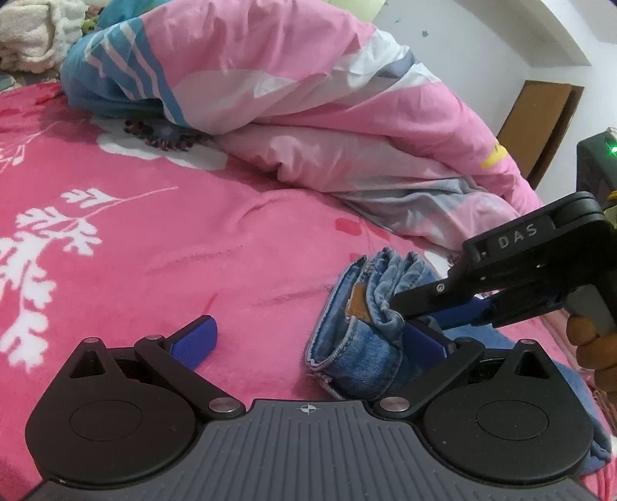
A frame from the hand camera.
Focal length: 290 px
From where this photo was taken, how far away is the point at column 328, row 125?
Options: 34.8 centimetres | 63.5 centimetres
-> 34.8 centimetres
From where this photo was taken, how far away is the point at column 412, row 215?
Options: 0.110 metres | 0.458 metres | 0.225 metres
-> 0.458 metres
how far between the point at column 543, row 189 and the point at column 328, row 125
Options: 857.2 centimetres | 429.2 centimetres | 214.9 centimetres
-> 214.9 centimetres
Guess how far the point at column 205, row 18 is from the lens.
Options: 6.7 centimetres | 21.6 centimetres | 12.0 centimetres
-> 21.6 centimetres
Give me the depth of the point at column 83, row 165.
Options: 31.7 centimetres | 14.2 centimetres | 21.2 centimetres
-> 21.2 centimetres
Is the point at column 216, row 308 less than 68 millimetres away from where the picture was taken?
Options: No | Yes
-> No
